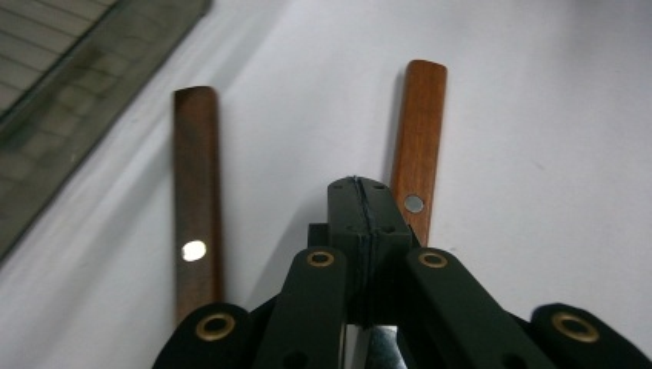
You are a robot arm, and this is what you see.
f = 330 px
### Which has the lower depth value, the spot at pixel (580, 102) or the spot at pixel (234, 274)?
Weighing the spot at pixel (580, 102) against the spot at pixel (234, 274) for camera distance, the nearer is the spot at pixel (234, 274).

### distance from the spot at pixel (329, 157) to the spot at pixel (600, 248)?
As the crow flies, the spot at pixel (329, 157) to the spot at pixel (600, 248) is 100 millimeters.

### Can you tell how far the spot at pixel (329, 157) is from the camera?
The depth of the spot at pixel (329, 157) is 125 millimeters.

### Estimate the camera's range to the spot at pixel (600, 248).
From where the picture was taken, the spot at pixel (600, 248) is about 115 millimeters away.

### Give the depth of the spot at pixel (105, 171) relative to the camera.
Looking through the camera, the spot at pixel (105, 171) is about 120 millimeters away.

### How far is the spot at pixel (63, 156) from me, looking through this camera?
The spot at pixel (63, 156) appears at a camera distance of 109 millimeters.

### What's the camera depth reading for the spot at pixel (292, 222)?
In camera coordinates, the spot at pixel (292, 222) has a depth of 115 millimeters.

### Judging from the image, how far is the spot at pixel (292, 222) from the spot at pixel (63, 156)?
The estimated distance from the spot at pixel (63, 156) to the spot at pixel (292, 222) is 79 millimeters.

